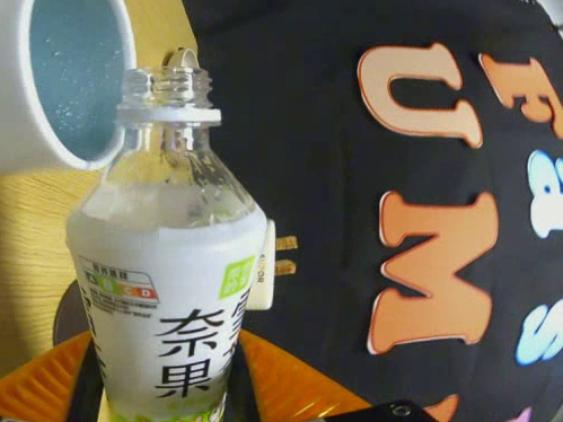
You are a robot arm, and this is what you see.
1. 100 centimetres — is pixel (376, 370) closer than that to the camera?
yes
